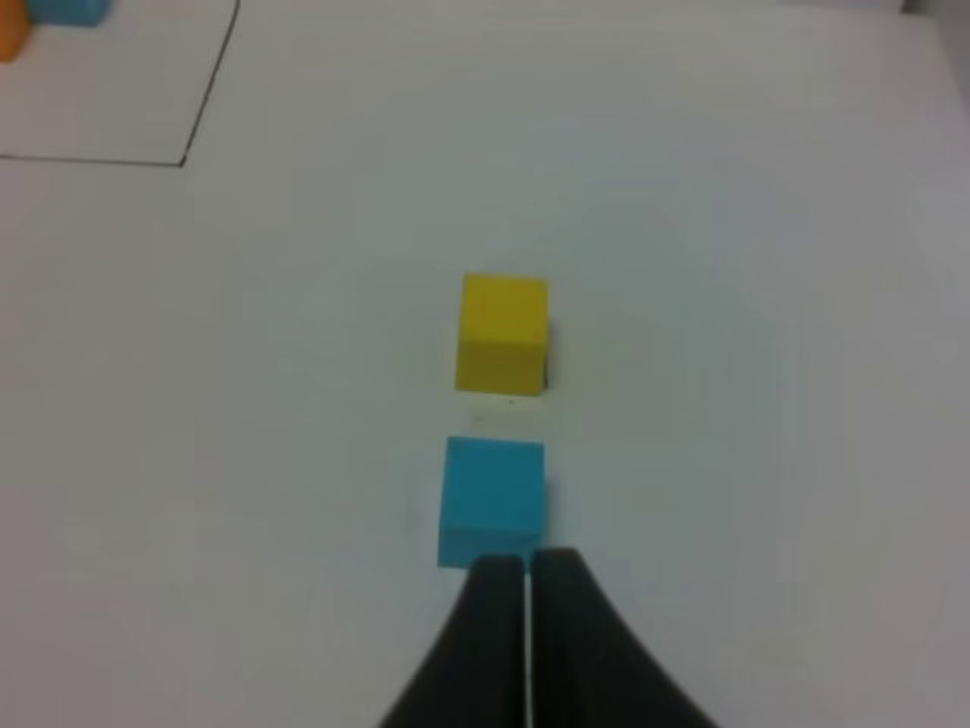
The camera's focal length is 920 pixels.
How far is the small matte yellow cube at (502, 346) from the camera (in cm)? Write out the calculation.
Physical span ≈ 5.3 cm
Edge pixels: (499, 391), (509, 276)
Span in the image = √((509 - 499)² + (391 - 276)²) = 115 px
Depth = focal length × physical span / span in the image = 920 × 5.3 / 115 = 42.4 cm
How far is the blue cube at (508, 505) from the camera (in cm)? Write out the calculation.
Physical span ≈ 3.9 cm
Edge pixels: (442, 501), (544, 508)
Span in the image = √((544 - 442)² + (508 - 501)²) = 102 px
Depth = focal length × physical span / span in the image = 920 × 3.9 / 102 = 35.2 cm
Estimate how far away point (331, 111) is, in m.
0.552
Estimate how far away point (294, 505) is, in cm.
39.1
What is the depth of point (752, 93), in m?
0.594
